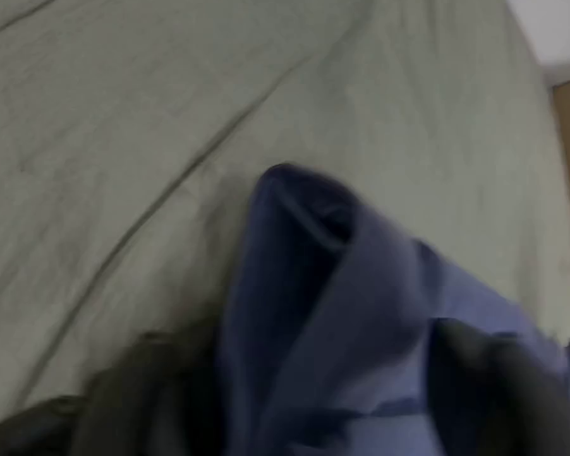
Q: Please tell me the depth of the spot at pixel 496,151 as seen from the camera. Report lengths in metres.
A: About 0.331 metres
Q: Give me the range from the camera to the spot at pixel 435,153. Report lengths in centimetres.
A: About 22.9 centimetres
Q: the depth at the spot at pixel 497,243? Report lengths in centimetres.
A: About 28.9 centimetres
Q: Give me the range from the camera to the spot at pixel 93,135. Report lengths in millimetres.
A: About 91 millimetres
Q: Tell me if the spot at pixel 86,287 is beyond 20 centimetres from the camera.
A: No
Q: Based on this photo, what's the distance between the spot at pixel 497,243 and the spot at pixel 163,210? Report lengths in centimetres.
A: About 29.4 centimetres
